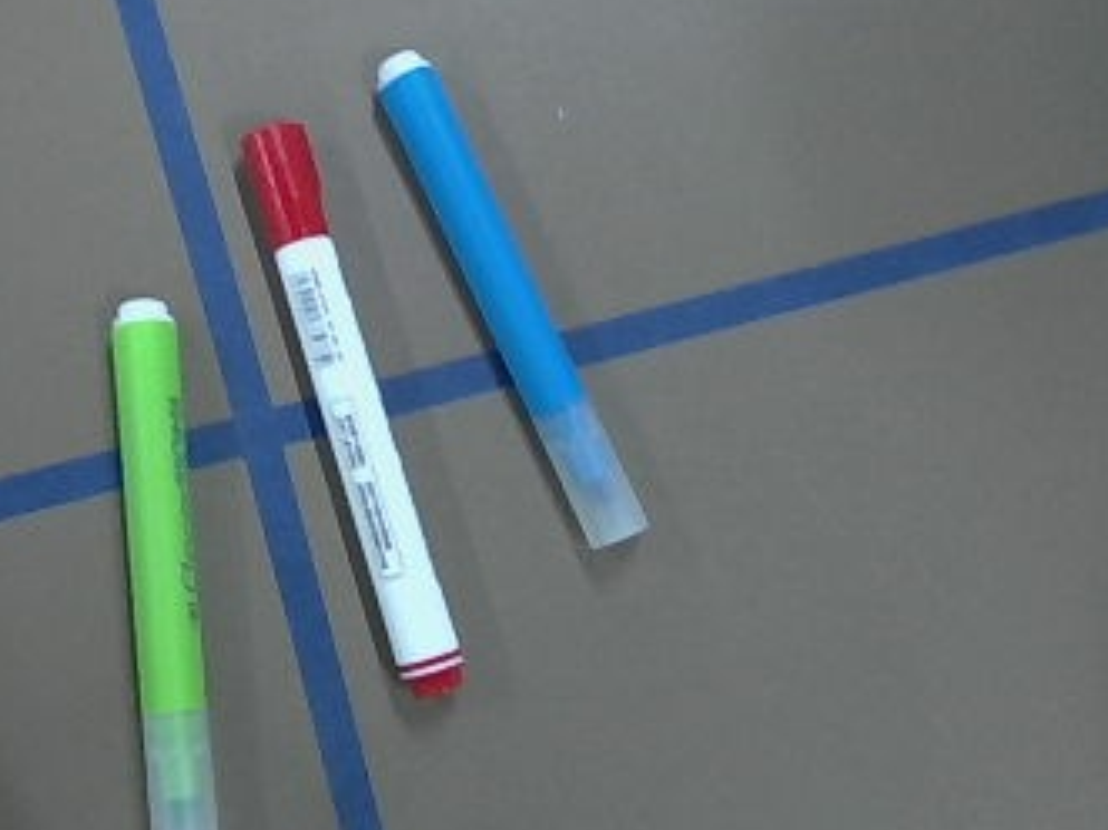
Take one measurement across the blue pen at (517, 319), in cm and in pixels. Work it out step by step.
Actual size ~ 13.6 cm
Edges: (393, 54), (621, 539)
Size in pixels = sqrt((621 - 393)**2 + (539 - 54)**2) = 536 px
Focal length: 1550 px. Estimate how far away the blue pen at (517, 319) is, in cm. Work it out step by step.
Depth = focal length * actual size / size in pixels = 1550 * 13.6 / 536 = 39.3 cm
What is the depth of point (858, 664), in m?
0.391
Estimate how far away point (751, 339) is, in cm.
40.4
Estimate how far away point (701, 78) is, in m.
0.417
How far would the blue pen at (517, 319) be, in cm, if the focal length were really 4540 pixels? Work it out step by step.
Depth = focal length * actual size / size in pixels = 4540 * 13.6 / 536 = 115.2 cm
